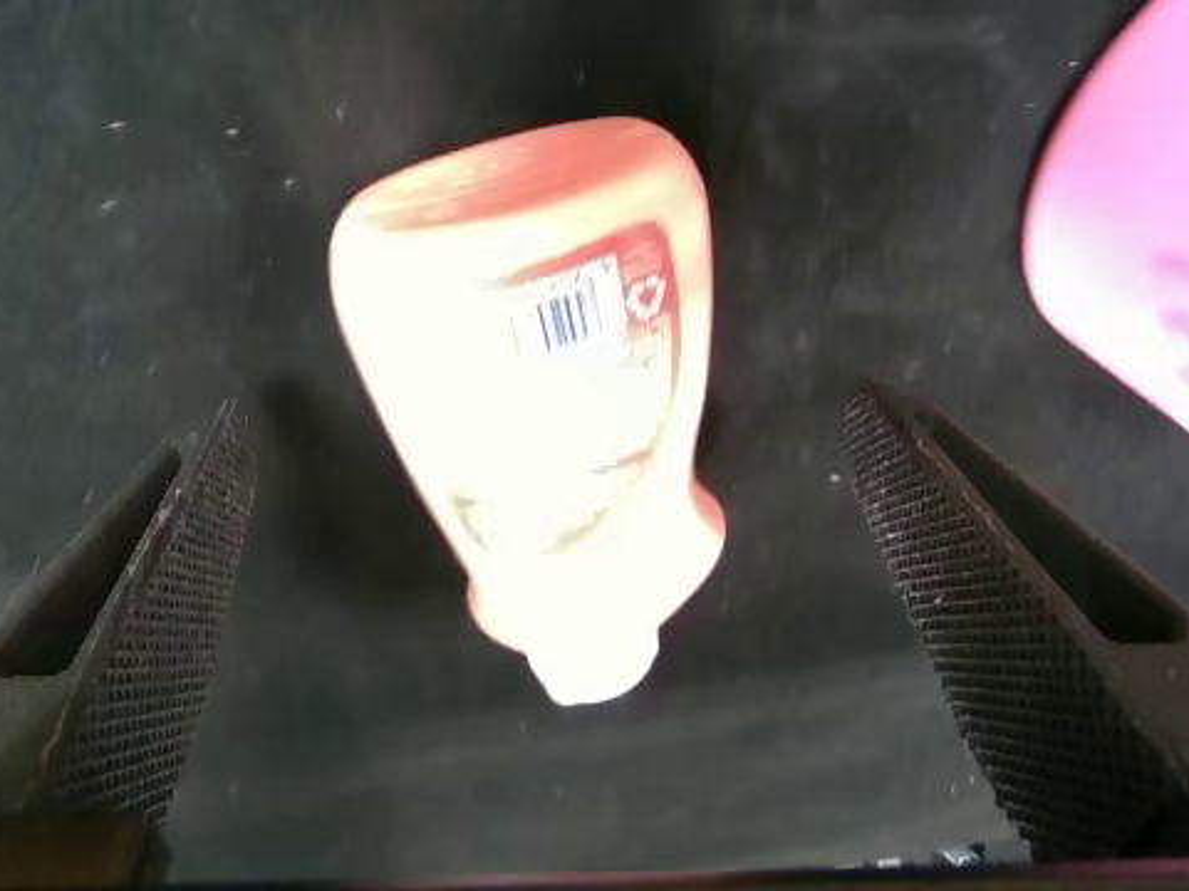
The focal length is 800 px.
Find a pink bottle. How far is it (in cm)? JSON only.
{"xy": [523, 256], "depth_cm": 10.2}
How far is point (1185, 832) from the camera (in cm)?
6.3
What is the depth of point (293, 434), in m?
0.148
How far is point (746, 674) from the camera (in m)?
0.214
